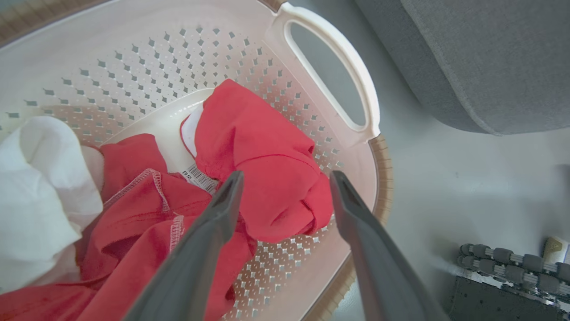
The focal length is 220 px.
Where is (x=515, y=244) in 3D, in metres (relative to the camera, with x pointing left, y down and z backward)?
(-0.576, 0.185, -0.493)

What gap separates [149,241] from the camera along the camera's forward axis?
14.4 centimetres

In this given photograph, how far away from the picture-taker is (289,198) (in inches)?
5.99

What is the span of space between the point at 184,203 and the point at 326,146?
0.449 ft

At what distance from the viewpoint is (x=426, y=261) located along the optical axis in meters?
0.377

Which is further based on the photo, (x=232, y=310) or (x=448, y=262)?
(x=448, y=262)

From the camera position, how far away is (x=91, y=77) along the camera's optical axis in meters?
0.157

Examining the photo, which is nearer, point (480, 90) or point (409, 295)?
point (409, 295)

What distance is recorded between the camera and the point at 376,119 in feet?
0.473

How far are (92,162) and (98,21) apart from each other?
0.114 metres

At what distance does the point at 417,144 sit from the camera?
1.291 ft

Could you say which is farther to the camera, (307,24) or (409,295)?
(307,24)

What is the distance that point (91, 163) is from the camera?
0.586 ft

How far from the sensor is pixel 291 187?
0.503ft

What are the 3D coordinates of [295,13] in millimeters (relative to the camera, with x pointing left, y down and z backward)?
(-7, -104, -138)

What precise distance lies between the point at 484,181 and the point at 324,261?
1.740 feet

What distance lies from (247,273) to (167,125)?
7.19 inches

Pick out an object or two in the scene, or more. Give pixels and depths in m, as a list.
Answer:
- clothing (147, 214): 0.170 m
- laundry basket (134, 58): 0.171 m
